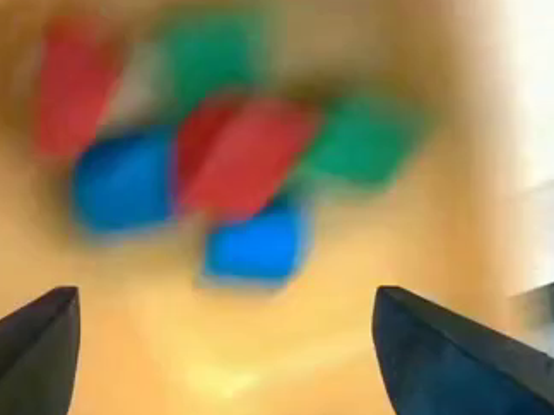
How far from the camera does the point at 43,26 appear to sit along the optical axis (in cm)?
16.1

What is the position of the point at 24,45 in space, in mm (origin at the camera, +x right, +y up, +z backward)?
(-78, 51, -162)

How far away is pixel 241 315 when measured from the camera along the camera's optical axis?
23.8 centimetres

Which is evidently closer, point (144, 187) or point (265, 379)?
point (144, 187)

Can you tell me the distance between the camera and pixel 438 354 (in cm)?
8.9

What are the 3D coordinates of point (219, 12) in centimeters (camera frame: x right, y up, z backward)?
(-1.8, 6.0, -17.0)

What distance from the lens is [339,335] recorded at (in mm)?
251

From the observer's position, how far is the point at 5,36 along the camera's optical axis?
0.162m

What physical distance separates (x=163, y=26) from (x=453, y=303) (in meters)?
0.144

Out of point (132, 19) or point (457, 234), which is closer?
point (132, 19)

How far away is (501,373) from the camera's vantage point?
3.02 inches

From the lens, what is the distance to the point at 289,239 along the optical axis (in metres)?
0.204

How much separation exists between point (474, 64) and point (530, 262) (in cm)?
9.7

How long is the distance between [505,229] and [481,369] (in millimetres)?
125

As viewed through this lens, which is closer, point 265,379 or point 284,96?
point 284,96

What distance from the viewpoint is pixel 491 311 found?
7.96 inches

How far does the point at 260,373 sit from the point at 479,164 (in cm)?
12.5

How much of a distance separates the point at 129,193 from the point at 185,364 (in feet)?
0.281

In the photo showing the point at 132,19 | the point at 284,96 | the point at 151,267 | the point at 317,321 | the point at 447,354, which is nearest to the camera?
the point at 447,354

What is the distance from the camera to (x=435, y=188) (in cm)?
21.7

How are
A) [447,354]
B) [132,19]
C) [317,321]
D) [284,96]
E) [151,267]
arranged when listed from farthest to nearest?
1. [317,321]
2. [151,267]
3. [284,96]
4. [132,19]
5. [447,354]

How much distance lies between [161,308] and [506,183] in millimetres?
141

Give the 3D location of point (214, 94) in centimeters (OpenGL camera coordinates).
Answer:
(-2.1, 3.6, -17.8)
